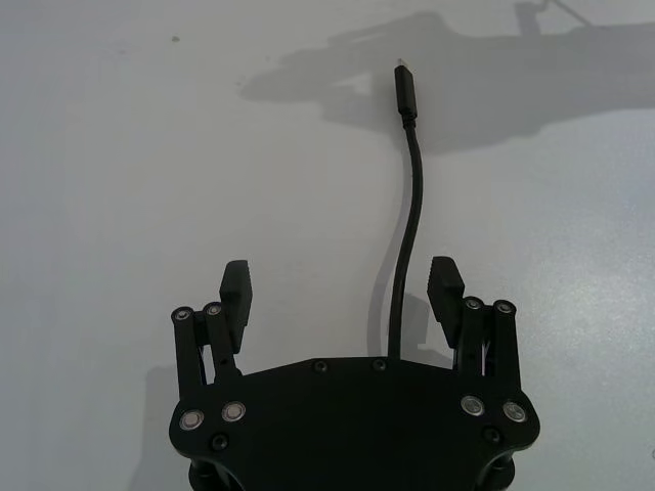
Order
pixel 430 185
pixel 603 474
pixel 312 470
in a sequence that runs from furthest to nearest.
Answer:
pixel 430 185, pixel 603 474, pixel 312 470

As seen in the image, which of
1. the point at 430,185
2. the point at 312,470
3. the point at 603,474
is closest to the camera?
the point at 312,470

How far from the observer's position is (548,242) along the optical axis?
208 mm

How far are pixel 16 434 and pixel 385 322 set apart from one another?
0.190m

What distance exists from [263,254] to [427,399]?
0.454ft

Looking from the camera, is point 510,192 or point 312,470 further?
point 510,192

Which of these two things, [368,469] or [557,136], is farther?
[557,136]

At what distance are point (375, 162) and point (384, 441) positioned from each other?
173 millimetres

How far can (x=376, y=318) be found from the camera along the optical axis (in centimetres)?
20.3

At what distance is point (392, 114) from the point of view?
0.828 ft

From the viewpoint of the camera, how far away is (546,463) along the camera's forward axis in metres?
0.167

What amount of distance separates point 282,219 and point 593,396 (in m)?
0.174

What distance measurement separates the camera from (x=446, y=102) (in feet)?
0.830

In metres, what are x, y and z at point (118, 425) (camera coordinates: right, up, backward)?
(-0.101, -0.086, -0.194)

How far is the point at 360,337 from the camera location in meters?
0.199

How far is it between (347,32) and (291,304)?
0.200 meters

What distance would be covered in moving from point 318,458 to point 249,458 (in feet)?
0.053

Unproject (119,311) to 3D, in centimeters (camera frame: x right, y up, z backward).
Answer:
(-11.5, -3.6, -22.3)

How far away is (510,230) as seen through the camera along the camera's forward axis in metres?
0.212

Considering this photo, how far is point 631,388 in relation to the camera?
0.178m

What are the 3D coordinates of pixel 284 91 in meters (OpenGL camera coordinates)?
(-0.028, 0.103, -0.267)

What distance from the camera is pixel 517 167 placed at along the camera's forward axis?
229mm
